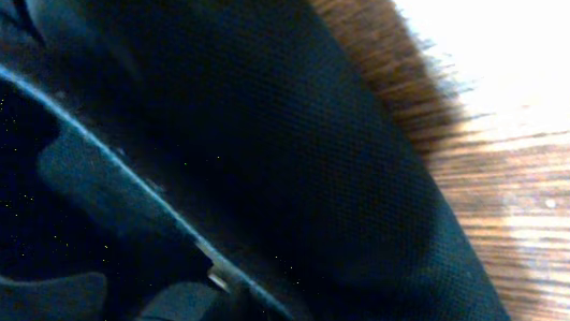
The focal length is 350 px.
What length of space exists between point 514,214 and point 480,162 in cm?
1.2

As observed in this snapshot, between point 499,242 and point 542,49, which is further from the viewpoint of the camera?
point 499,242

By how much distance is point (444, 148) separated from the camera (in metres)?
0.063

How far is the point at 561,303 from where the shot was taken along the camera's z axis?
0.218 ft

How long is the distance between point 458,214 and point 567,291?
2.3cm

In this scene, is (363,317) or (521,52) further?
(363,317)

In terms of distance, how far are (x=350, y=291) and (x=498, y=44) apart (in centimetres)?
5.4

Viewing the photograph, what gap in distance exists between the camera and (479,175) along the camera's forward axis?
0.062 m

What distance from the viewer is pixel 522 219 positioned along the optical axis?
0.202ft

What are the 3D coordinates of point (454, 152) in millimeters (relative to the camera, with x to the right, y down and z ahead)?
(31, -1, 62)

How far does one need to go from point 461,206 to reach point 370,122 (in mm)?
26

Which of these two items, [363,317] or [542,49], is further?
[363,317]

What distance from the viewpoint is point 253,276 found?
0.231ft

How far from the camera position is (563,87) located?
1.86 inches

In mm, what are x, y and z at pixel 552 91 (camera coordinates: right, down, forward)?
(38, -10, 48)

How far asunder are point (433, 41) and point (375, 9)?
0.011 m

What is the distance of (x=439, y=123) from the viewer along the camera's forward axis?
6.1 cm

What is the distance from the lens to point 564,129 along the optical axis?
50 mm

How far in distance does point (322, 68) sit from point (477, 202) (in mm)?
39

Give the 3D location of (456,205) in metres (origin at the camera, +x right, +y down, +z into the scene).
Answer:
(0.034, 0.009, 0.068)

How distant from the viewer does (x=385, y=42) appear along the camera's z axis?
5.8 cm
